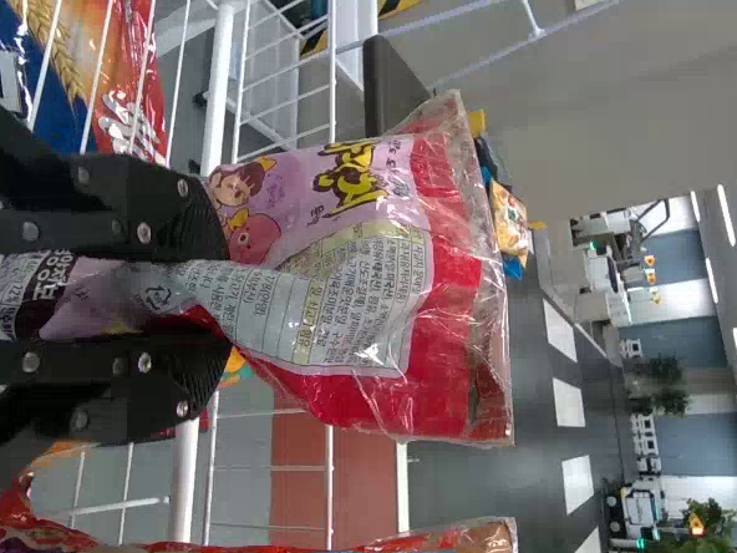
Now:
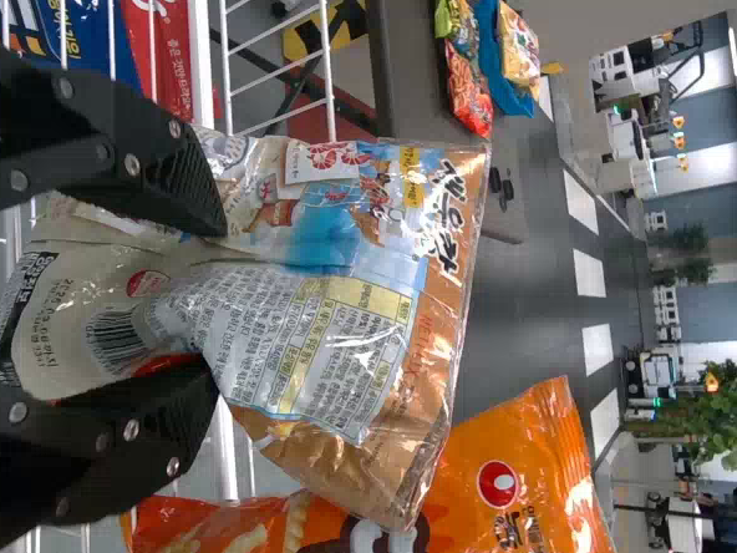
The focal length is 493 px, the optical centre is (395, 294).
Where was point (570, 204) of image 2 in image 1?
[550, 332]
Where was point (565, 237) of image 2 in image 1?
[545, 366]
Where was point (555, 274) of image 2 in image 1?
[535, 405]
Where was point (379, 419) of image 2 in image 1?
out of view
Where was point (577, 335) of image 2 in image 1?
[556, 469]
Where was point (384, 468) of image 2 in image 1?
out of view
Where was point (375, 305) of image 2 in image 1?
out of view
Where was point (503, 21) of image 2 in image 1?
[495, 198]
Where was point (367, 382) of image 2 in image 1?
out of view
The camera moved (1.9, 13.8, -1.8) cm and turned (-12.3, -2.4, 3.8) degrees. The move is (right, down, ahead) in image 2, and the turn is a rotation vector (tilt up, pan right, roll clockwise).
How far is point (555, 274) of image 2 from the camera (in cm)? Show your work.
Match in image 1: (535, 405)
Lens distortion: small
Corrected for the turn = (535, 405) rotated by (12.3, 2.4, -3.8) degrees = (558, 288)
Disparity in y = 288 - 274 = 14 px
Pixels from centre = 288 - 294 = -6 px
Depth = (focal length * move down - pixels from centre * move ahead) / disparity = (493 * 13.8 - (-6) * (-1.8)) / 14 = (6803.4 - 10.8) / 14 = 6792.6 / 14 = 485.2 cm
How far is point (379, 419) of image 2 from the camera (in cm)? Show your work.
Match in image 1: out of view, so can't triangulate
Estimated depth ≈ 15.8 cm
